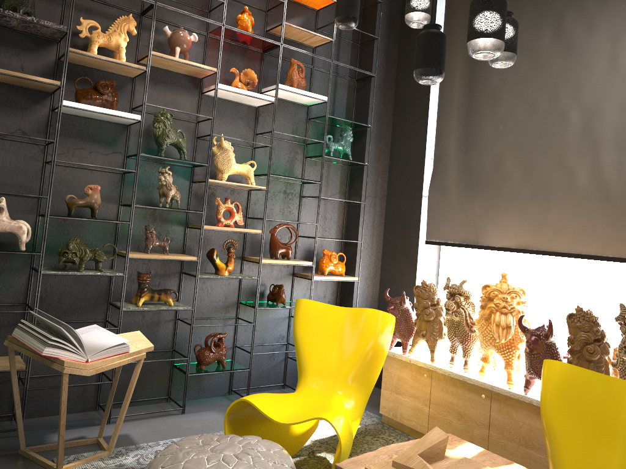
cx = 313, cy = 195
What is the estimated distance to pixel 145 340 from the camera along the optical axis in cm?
319

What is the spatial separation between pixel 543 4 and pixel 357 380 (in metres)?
2.90

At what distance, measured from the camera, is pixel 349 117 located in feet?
16.1

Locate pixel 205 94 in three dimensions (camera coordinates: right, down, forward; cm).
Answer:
(-81, -76, 408)

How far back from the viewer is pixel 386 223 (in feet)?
16.1

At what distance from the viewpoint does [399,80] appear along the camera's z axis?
497 centimetres

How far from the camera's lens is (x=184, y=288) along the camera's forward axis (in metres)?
3.99

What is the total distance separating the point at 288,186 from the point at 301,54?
1.14m

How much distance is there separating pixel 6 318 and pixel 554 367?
10.1 ft

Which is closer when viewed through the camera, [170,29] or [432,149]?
[170,29]

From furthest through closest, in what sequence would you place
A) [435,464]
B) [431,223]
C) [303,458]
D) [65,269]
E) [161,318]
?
[431,223], [161,318], [65,269], [303,458], [435,464]

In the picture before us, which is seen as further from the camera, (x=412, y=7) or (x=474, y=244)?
(x=474, y=244)

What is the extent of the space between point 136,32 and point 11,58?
78 cm

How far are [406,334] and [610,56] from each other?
2.25 m

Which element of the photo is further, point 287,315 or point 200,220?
point 287,315

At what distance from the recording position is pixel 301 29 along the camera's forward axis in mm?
4278

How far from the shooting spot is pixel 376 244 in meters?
4.87

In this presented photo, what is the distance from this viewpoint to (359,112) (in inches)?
194

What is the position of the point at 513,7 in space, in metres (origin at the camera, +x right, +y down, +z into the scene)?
(1.50, -1.41, 4.05)

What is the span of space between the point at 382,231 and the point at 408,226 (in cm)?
31

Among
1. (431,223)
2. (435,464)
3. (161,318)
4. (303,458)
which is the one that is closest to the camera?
(435,464)

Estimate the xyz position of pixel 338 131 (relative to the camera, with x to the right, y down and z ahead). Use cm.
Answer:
(23, -57, 485)

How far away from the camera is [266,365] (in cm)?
440
